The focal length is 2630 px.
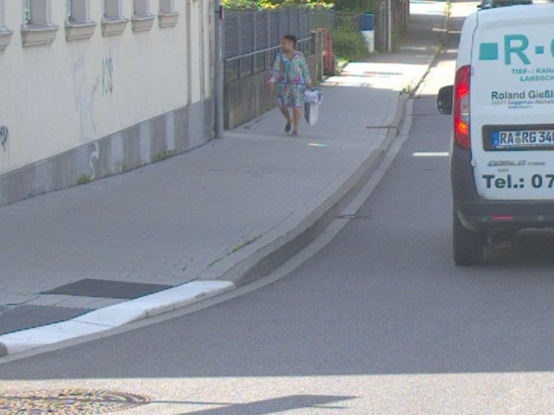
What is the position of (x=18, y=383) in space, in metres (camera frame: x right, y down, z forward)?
(-1.19, 0.80, 12.08)

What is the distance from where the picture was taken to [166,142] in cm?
3264

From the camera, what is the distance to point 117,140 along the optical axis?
28944mm

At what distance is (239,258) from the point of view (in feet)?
60.1

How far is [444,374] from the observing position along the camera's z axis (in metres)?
12.1

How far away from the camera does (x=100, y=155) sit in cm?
2766

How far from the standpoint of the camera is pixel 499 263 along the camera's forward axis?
60.2 feet

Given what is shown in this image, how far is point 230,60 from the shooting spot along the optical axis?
38997 millimetres

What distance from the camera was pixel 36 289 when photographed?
53.1ft

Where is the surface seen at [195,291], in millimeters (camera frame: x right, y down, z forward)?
(-513, 523, 16461)

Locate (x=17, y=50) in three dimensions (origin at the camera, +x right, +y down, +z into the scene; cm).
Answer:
(-233, -139, 2346)

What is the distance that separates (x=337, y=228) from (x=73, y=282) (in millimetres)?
5927

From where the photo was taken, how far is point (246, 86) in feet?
139

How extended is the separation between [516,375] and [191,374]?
1.54m
